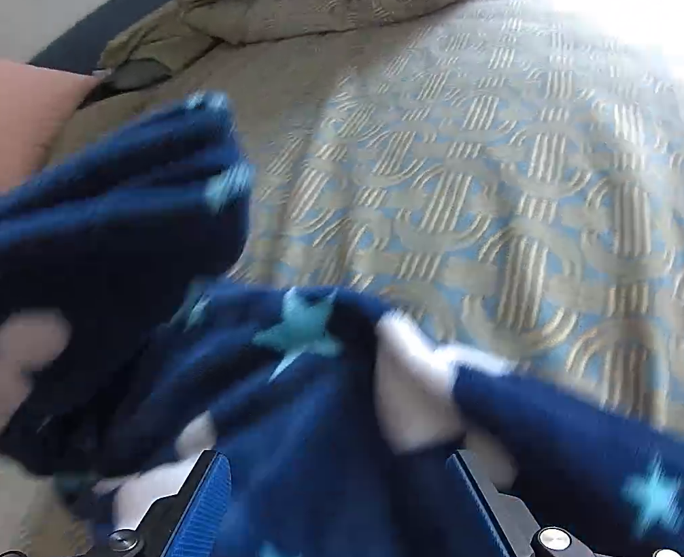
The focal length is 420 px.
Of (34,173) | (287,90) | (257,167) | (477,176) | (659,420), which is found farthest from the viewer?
(34,173)

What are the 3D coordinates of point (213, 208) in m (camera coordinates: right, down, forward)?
(-0.040, -0.023, 0.129)

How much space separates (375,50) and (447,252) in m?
0.440

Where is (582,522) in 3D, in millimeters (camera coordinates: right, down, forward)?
(87, 83, 113)

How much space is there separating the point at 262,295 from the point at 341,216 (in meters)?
0.129

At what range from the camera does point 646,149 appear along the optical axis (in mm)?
269

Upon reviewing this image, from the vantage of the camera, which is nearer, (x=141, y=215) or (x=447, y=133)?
(x=141, y=215)

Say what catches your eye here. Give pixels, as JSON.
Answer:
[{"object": "pink pillow", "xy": [3, 121]}, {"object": "pants", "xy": [336, 483]}]

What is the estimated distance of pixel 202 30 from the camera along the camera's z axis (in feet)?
2.805

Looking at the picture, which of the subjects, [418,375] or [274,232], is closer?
[418,375]

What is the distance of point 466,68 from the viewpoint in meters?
0.440

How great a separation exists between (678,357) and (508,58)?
1.309ft

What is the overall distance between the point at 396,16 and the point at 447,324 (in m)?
0.580

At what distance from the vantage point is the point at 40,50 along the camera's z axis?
36.74 inches

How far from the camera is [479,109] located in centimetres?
37.2

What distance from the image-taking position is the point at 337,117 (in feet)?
1.489

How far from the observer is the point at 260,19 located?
0.749m

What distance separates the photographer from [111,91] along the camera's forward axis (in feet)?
3.034
